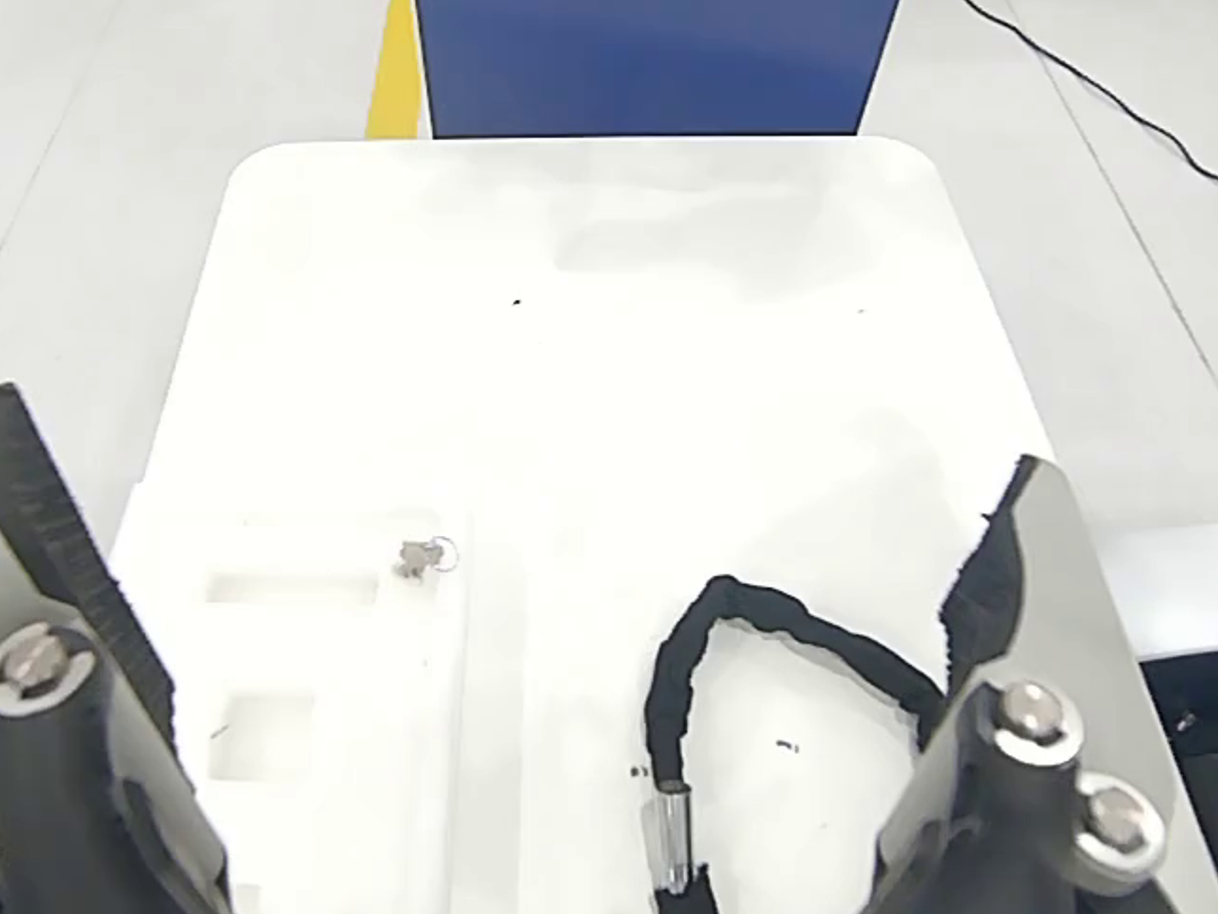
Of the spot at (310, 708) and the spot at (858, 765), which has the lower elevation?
the spot at (858, 765)

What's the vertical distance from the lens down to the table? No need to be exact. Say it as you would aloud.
forty-nine centimetres

